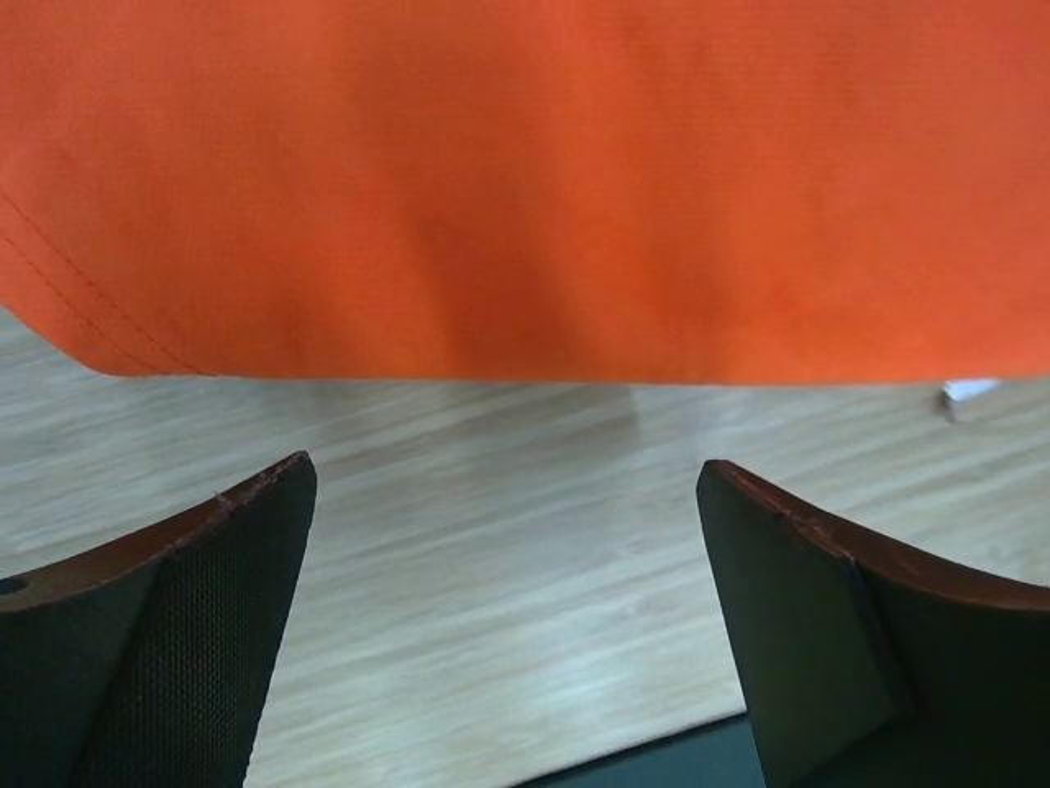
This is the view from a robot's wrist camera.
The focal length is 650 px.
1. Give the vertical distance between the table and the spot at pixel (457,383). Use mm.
0 mm.
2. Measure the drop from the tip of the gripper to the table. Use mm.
22 mm.
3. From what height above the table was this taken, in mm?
157 mm.
